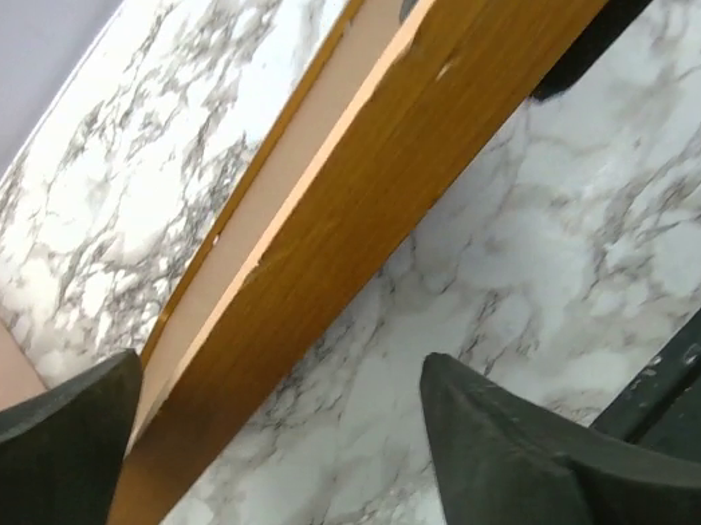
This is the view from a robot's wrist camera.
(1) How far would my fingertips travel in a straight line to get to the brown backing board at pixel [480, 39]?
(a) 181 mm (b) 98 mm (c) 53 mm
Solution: (b)
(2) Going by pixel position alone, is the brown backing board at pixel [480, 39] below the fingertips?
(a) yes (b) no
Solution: (b)
